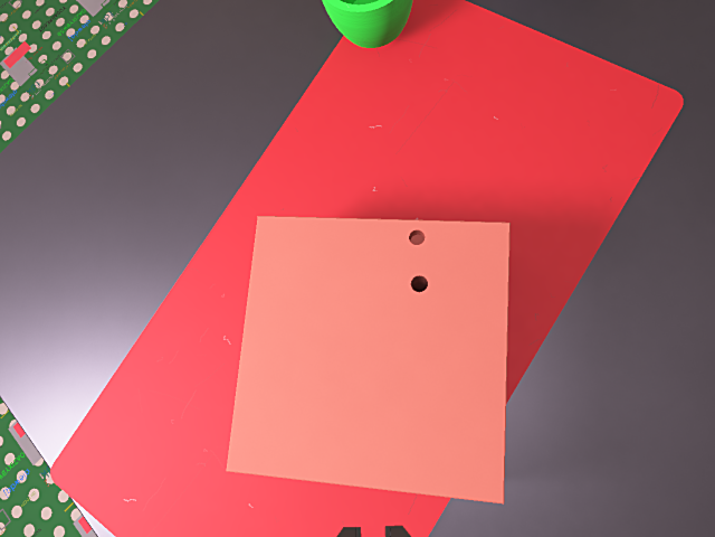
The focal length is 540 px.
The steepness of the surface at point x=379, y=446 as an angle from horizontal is 0 degrees.
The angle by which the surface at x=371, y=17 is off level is 89 degrees.
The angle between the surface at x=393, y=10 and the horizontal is 88 degrees.
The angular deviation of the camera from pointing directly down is 16 degrees.
